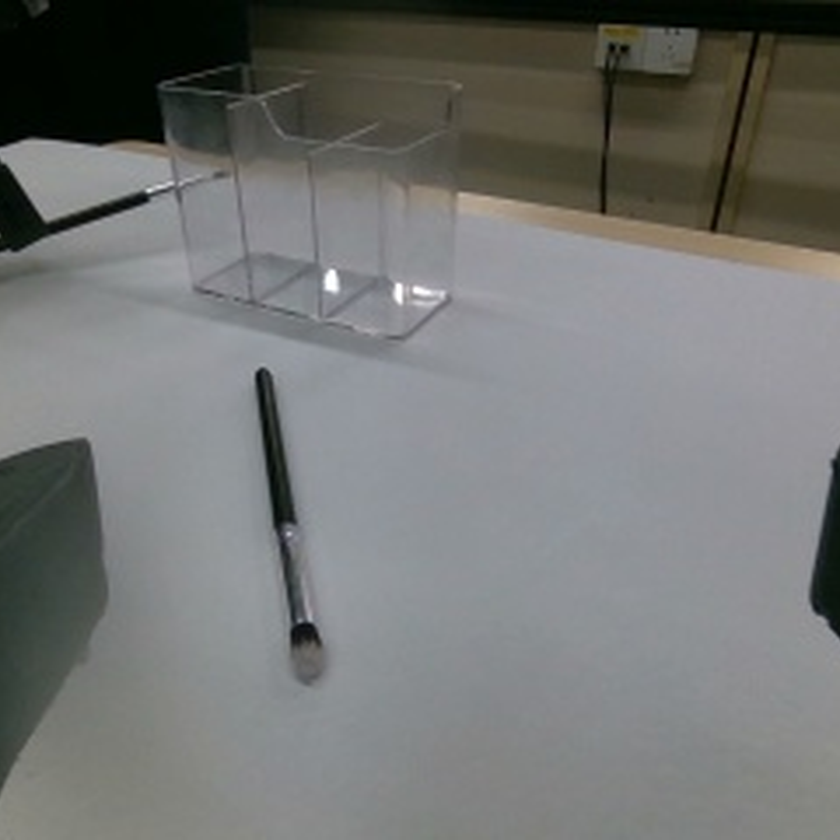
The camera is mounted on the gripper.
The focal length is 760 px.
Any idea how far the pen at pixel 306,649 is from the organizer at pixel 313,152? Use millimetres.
206 mm

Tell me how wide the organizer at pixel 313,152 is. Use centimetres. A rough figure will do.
13 cm

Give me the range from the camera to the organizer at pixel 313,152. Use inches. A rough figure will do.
12 in

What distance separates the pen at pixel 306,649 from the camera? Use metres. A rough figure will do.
0.20 m

